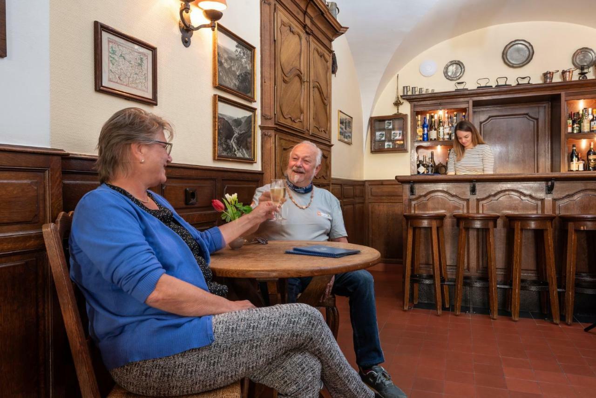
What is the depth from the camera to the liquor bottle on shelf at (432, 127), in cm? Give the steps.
Opposite edges: (432, 114), (432, 140)
Physical size across the view ≈ 38.9 cm
Apparent size = 140 - 114 = 26 px
Focal length ≈ 410 px
Distance = focal length · physical size / apparent size = 410 · 38.9 / 26 = 613.4 cm
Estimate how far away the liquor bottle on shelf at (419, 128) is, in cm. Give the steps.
Opposite edges: (419, 115), (419, 141)
Physical size across the view ≈ 39.4 cm
Apparent size = 141 - 115 = 26 px
Distance = focal length · physical size / apparent size = 410 · 39.4 / 26 = 621.3 cm
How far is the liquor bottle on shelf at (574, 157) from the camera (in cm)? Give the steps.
Opposite edges: (575, 144), (573, 171)
Physical size across the view ≈ 36.6 cm
Apparent size = √((575 - 573)² + (171 - 144)²) = 27 px
Distance = focal length · physical size / apparent size = 410 · 36.6 / 27 = 555.8 cm
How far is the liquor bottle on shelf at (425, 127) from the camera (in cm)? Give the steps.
Opposite edges: (425, 116), (425, 141)
Physical size across the view ≈ 37.5 cm
Apparent size = 141 - 116 = 25 px
Distance = focal length · physical size / apparent size = 410 · 37.5 / 25 = 615.0 cm
